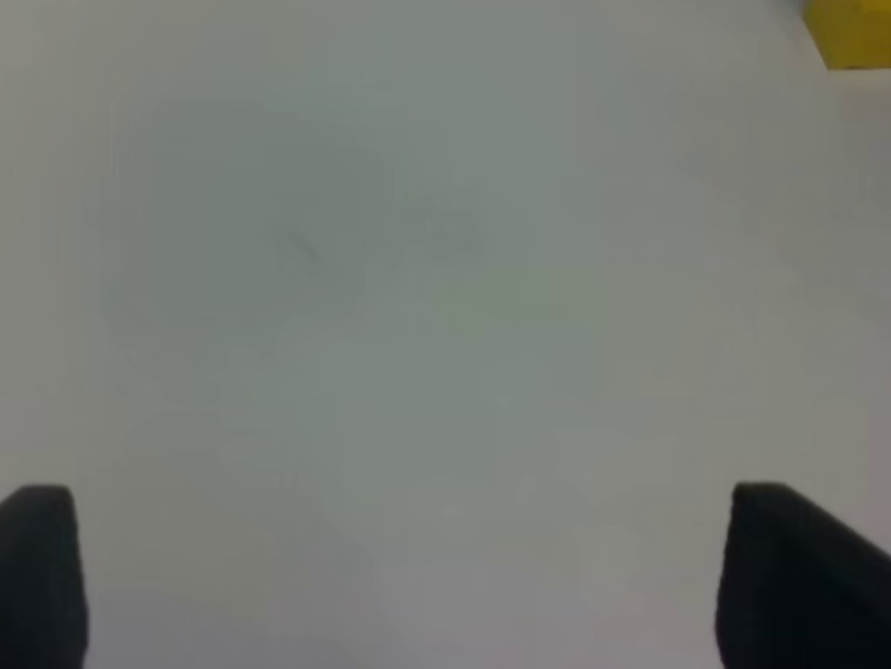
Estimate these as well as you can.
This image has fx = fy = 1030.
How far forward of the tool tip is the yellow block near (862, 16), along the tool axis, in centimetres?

36.9 cm

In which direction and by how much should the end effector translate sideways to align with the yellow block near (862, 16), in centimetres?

21.2 cm to the right

